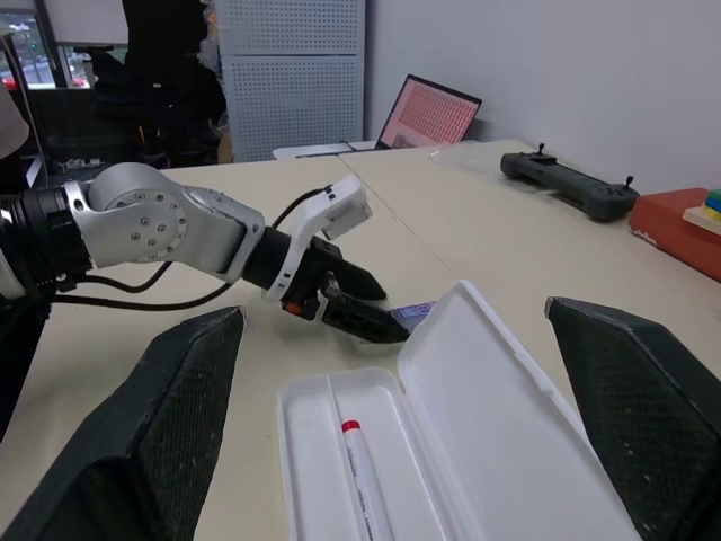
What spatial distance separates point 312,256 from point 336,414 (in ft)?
0.385

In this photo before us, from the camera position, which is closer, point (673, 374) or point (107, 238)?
point (673, 374)

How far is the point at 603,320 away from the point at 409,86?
1.258m

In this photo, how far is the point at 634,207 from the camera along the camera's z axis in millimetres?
588

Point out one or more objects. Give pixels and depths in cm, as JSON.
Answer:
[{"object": "red marker", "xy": [362, 480], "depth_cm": 27.5}]

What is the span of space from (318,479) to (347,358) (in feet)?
0.363

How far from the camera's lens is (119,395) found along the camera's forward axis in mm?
64

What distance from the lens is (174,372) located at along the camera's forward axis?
67 millimetres

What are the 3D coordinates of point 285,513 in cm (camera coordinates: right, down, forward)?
(-4.0, 14.2, 25.9)

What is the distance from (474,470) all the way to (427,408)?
0.187ft

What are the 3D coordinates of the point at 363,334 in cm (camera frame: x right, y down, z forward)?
(0.7, 5.2, 36.1)

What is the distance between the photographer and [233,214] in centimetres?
31.7

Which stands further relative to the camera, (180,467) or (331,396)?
(331,396)

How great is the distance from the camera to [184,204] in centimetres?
29.4

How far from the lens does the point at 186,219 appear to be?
0.297 metres

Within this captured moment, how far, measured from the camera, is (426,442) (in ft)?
0.976

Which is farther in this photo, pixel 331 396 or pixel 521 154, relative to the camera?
pixel 521 154

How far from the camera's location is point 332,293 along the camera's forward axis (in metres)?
0.337
